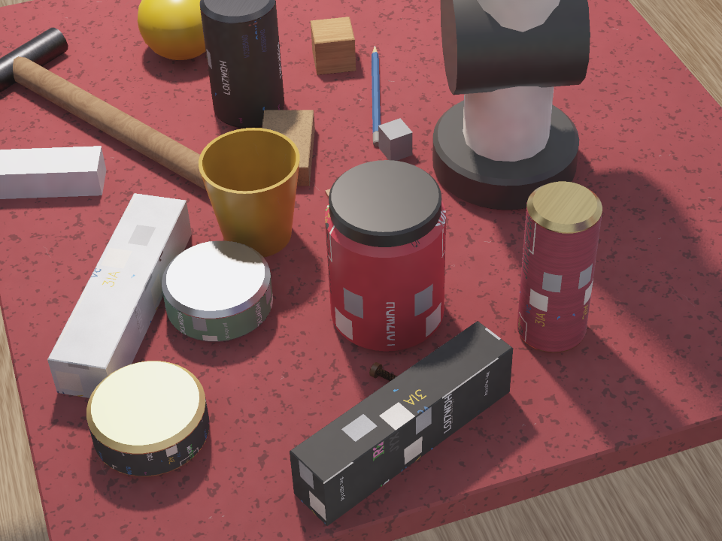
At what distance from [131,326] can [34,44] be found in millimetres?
399

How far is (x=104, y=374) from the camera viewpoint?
976 millimetres

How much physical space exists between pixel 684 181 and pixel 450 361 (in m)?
0.33

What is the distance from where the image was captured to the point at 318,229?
3.693 ft

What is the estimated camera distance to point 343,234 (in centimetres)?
95.5

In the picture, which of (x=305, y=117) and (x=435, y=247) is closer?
(x=435, y=247)

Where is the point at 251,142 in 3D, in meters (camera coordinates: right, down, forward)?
(-0.090, -0.105, 1.098)

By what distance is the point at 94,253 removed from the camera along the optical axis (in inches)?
43.80

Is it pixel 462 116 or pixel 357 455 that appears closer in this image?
pixel 357 455

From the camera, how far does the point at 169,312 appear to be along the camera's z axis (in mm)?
1039

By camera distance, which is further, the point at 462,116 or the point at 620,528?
the point at 620,528

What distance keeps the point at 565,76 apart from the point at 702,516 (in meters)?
0.96

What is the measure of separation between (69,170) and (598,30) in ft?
1.75

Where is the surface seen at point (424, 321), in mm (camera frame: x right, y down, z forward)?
(48, 39, 1010)

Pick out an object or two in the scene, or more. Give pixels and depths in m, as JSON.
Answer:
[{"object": "jar", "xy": [386, 255], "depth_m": 0.948}, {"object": "block", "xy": [395, 140], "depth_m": 1.169}]

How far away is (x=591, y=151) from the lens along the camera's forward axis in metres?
1.19

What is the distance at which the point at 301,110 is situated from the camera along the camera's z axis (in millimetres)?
1205

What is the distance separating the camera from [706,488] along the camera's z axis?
1862 mm
